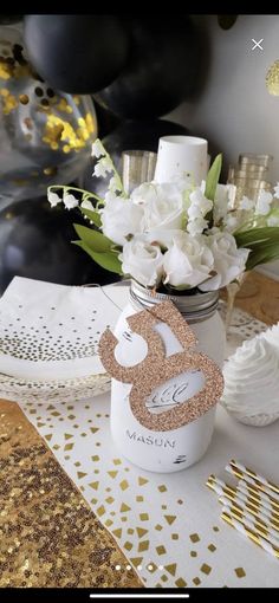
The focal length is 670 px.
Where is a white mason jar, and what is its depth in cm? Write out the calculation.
Location: (170, 391)
Edges: (154, 469), (180, 294)
Span in the image = √((180 − 154)² + (469 − 294)²) = 177 px
Real span ≈ 14.9 cm
Distance = focal length × real span ÷ span in the image = 670 × 14.9 ÷ 177 = 56.4 cm
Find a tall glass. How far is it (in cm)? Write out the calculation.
Location: (137, 168)
Edges: (125, 192), (147, 150)
Span in the image = √((147 − 125)² + (192 − 150)²) = 47 px
Real span ≈ 6.4 cm
Distance = focal length × real span ÷ span in the image = 670 × 6.4 ÷ 47 = 91.2 cm
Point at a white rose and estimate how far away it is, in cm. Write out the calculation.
Location: (225, 260)
Edges: (219, 287), (231, 234)
Span in the image = √((231 − 219)² + (287 − 234)²) = 54 px
Real span ≈ 4.3 cm
Distance = focal length × real span ÷ span in the image = 670 × 4.3 ÷ 54 = 53.4 cm
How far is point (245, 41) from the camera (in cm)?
109.2
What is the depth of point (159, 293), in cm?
54.0
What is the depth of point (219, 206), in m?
0.546
